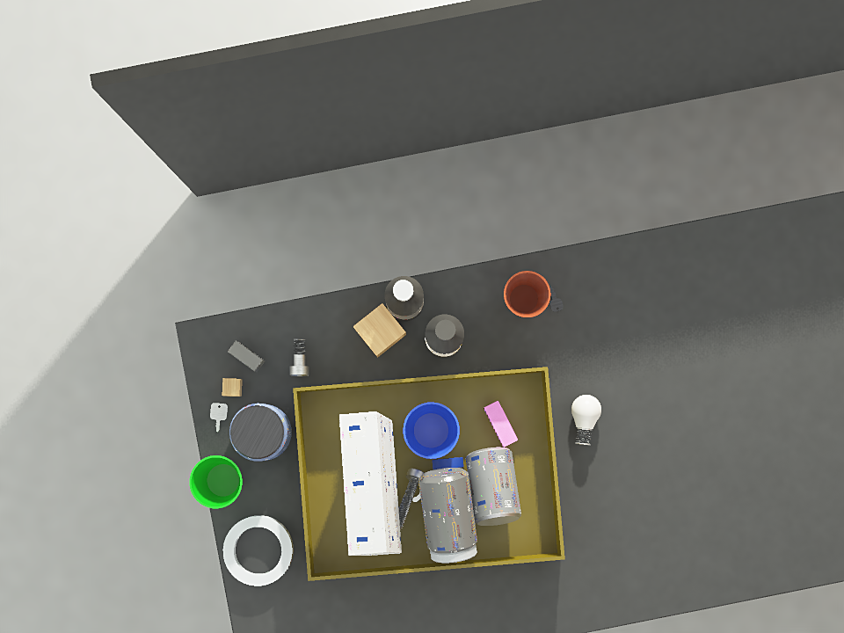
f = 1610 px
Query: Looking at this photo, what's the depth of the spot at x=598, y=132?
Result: about 3.37 m
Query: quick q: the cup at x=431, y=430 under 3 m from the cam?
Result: yes
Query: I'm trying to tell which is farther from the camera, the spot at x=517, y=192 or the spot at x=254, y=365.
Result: the spot at x=517, y=192
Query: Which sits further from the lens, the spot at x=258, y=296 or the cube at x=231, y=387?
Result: the spot at x=258, y=296
